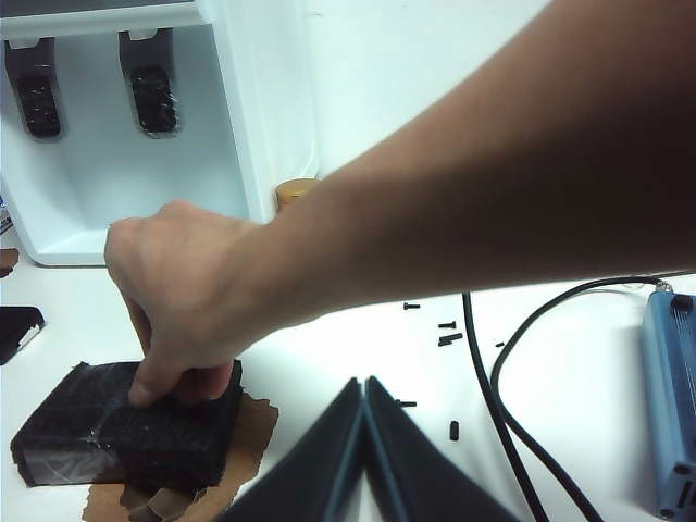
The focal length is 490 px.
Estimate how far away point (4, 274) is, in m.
0.493
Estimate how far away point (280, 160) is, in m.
0.481
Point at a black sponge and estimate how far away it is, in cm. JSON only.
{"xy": [85, 437], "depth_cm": 25.7}
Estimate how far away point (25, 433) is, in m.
0.260
